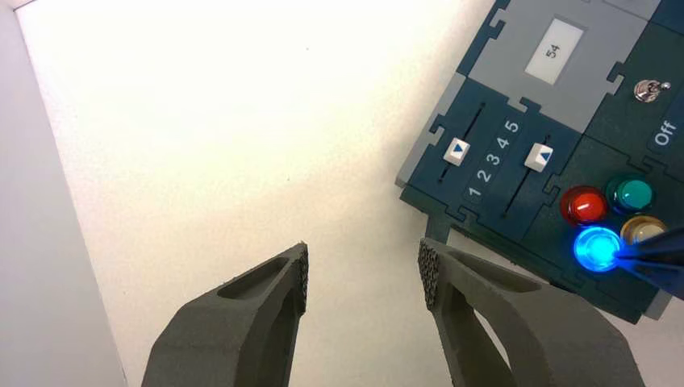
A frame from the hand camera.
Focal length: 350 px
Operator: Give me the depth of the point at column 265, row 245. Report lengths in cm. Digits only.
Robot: 38.6
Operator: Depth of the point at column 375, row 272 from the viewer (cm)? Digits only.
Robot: 36.7
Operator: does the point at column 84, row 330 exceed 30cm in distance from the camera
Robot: yes
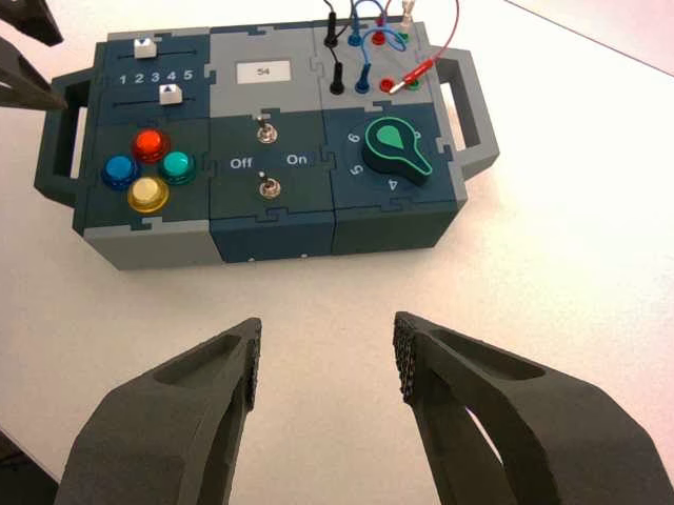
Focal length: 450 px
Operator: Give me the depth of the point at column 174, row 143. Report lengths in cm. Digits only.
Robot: 36.8
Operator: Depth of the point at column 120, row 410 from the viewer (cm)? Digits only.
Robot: 7.5
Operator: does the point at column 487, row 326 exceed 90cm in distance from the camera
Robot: no
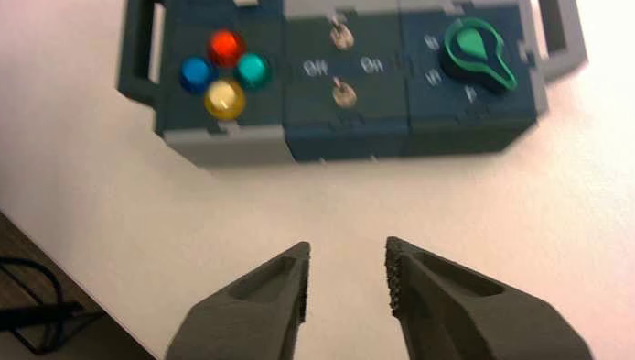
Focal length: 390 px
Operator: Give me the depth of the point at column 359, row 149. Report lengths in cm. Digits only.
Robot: 34.2
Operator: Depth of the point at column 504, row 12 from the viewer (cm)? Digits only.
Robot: 31.6
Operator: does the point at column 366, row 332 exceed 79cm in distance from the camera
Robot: no
